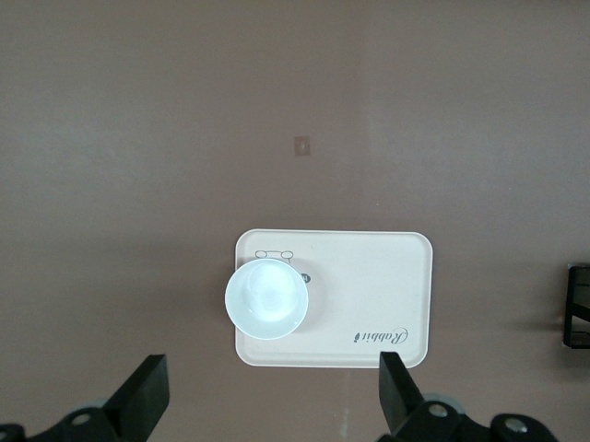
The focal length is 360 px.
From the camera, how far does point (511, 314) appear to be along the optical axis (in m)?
0.57

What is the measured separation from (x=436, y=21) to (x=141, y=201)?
0.53 m

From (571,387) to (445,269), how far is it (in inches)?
11.33

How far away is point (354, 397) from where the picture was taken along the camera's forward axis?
58.1 centimetres

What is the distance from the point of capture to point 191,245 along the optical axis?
0.56 m

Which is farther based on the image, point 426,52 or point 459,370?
point 459,370

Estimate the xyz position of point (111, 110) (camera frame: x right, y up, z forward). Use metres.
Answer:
(-0.287, 0.176, 0.546)

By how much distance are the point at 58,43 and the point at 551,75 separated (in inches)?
29.59

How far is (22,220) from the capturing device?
22.03 inches

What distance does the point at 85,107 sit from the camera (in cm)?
54.5

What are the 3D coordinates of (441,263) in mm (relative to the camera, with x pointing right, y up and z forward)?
(227, -61, 564)

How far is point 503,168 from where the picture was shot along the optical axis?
0.55 metres

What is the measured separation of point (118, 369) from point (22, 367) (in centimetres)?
15.7

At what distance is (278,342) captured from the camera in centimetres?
57.3

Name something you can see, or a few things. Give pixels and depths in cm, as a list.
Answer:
- tray (378,275): 56.3 cm

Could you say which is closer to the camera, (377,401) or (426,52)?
(426,52)

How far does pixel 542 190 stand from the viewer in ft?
1.82
